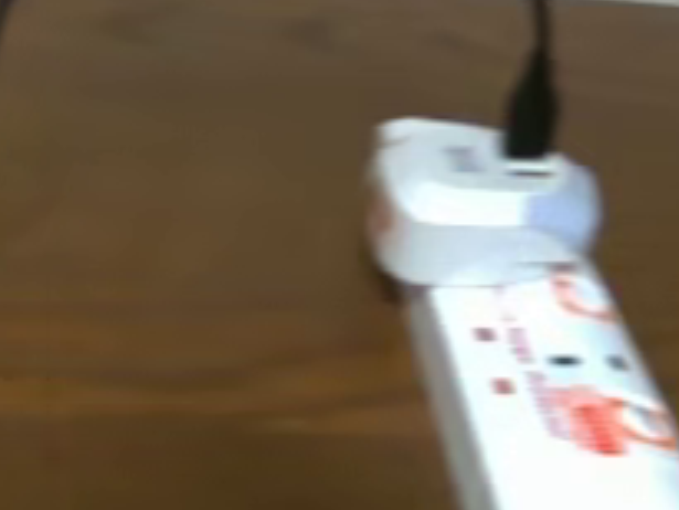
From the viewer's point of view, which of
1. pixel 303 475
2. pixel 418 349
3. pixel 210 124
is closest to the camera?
pixel 303 475

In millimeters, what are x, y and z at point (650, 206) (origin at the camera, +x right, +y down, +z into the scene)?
(131, -20, 457)

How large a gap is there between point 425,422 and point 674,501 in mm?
76

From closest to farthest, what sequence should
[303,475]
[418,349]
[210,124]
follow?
[303,475], [418,349], [210,124]

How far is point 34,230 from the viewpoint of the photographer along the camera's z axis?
0.376 meters

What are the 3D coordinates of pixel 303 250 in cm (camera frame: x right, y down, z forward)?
(-1.3, -0.2, 38.9)

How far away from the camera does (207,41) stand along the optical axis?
51.5 cm

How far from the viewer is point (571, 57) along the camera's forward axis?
1.843 feet

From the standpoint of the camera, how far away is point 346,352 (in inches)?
13.76

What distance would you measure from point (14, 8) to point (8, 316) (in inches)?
8.96

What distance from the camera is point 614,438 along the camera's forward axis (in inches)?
11.81

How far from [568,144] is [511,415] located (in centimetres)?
21.4

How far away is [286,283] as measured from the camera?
1.225ft

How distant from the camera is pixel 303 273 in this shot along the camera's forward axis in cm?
37.9

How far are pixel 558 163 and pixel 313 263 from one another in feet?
0.304

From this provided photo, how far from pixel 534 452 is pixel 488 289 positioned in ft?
0.227

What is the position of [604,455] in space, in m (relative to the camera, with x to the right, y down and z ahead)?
(0.071, 0.054, 0.295)

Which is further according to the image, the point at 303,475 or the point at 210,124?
the point at 210,124

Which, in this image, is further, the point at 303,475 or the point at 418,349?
the point at 418,349

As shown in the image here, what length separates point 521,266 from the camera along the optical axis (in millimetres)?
346

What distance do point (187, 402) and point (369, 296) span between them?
83mm

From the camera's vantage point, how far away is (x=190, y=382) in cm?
32.7
